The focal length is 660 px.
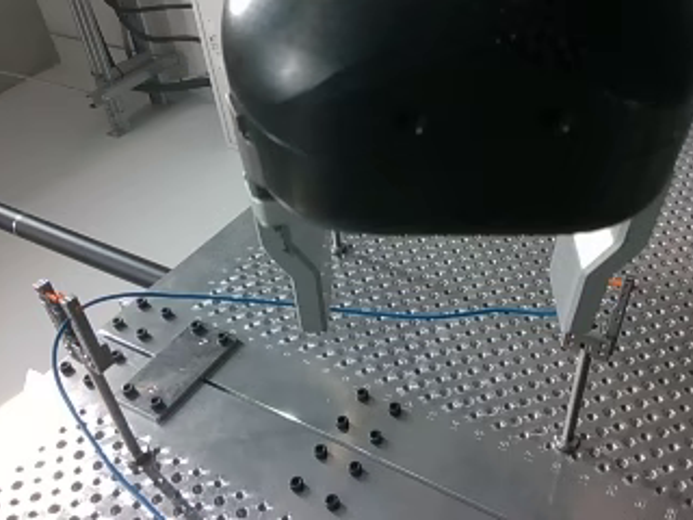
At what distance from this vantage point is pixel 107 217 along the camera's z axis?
2.068 metres

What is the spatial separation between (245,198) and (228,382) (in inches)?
61.94

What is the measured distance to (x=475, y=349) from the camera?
561 mm

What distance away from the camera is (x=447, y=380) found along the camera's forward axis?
0.538 metres

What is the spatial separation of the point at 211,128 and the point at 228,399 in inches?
79.96

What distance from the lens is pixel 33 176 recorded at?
90.03 inches

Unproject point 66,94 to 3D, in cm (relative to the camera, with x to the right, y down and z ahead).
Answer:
(-112.5, -66.6, 276.9)

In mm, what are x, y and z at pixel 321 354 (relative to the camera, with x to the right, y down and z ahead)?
(-22, 82, 572)

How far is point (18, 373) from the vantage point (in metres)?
1.673

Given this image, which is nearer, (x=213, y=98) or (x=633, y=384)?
(x=633, y=384)

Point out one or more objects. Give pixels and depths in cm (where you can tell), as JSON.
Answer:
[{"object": "blue cable", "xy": [438, 315]}, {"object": "post", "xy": [577, 391], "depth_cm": 44.1}, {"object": "orange-tipped clip", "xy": [618, 282]}]

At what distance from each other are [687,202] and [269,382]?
1.604 ft

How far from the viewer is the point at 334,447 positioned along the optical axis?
497mm

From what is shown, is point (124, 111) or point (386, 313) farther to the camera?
point (124, 111)

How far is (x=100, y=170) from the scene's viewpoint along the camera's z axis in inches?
89.87

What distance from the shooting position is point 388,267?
0.657 meters

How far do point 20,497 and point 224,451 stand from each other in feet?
0.474

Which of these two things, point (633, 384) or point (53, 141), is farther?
point (53, 141)
